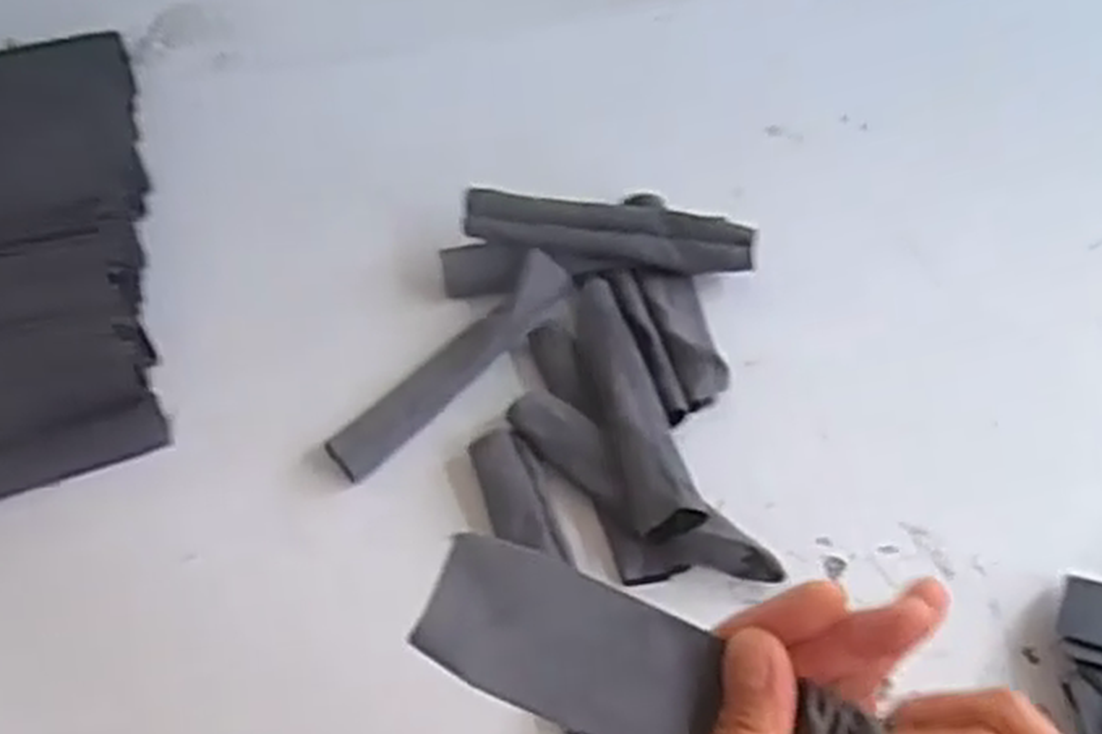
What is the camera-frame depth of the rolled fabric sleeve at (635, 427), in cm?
67.5
